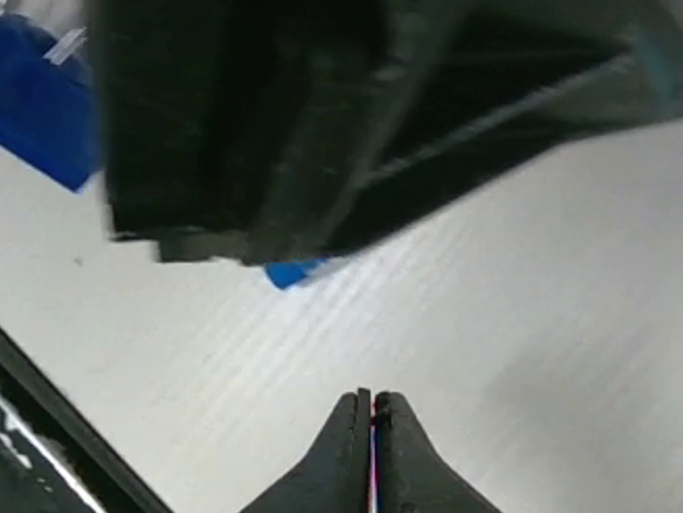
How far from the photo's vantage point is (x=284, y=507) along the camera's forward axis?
9.0 centimetres

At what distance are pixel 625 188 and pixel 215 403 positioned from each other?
0.386 ft

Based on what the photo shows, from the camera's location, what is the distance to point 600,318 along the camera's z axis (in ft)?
0.605

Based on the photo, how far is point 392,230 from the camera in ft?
0.397

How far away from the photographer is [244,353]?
21.5 cm

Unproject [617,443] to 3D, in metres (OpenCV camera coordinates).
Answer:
(0.064, 0.043, 0.183)

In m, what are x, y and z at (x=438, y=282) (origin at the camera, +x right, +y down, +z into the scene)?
(0.024, 0.006, 0.197)

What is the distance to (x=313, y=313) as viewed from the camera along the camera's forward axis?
208mm

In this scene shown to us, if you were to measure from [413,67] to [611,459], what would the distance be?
0.141 meters

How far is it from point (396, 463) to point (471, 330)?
9.5 cm

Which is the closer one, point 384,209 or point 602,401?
point 384,209

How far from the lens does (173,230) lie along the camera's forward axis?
0.313ft

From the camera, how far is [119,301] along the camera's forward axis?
0.227 metres

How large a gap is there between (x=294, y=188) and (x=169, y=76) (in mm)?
20

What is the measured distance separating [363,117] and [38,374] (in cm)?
18.9

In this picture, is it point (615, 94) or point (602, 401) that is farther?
point (602, 401)

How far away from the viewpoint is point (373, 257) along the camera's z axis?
7.96 inches

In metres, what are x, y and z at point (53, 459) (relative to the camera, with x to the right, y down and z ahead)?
(-0.083, 0.059, 0.234)

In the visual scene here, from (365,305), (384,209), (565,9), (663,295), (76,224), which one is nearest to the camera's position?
(565,9)

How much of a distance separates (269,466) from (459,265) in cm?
7.3

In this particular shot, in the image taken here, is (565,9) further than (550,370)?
No

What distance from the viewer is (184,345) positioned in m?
0.221

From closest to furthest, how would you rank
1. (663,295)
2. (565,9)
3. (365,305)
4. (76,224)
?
(565,9) < (663,295) < (365,305) < (76,224)
